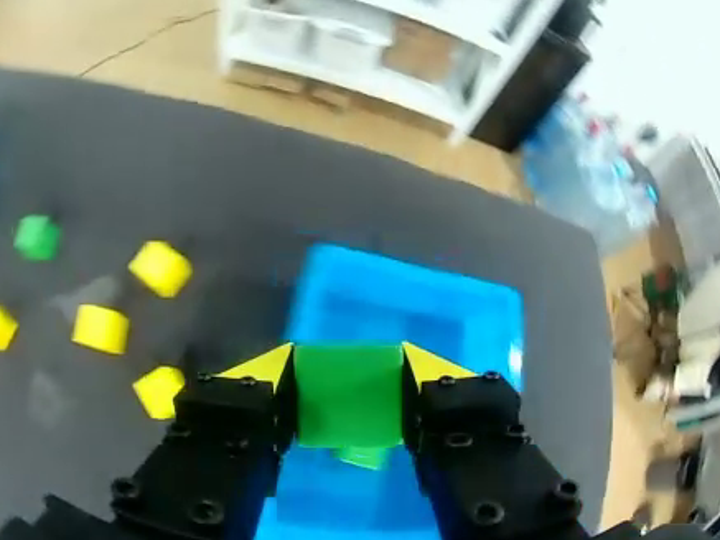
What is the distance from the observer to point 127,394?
8.79 inches

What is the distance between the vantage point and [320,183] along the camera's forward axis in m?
0.343

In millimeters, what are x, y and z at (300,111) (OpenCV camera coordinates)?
(-252, -661, 1339)

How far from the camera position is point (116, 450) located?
0.662ft

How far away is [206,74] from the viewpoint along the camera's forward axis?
128.3cm

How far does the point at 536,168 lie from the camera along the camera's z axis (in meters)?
1.472

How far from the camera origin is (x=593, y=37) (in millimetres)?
983

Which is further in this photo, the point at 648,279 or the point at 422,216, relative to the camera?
the point at 648,279

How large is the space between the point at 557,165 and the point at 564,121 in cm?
20.6

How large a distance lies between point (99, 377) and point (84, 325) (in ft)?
0.159

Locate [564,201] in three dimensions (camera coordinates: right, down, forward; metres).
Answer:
(0.894, -0.273, 1.316)

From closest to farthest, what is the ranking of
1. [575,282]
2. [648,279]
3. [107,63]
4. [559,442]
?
[559,442] → [575,282] → [107,63] → [648,279]

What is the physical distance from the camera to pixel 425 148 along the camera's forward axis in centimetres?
144.2

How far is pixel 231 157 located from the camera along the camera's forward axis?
32.9cm

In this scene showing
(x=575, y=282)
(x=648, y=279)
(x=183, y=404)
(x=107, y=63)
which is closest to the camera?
(x=183, y=404)

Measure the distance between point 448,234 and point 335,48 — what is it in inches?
44.58

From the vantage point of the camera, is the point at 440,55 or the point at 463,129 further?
the point at 463,129

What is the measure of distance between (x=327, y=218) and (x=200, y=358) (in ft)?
0.571

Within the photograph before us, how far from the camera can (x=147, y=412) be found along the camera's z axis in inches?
8.79

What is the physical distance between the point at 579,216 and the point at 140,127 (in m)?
1.516

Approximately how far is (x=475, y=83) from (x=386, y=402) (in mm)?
1575

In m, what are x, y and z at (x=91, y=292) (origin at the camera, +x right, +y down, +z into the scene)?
(-0.236, 0.029, 0.241)

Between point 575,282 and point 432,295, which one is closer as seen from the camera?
point 432,295
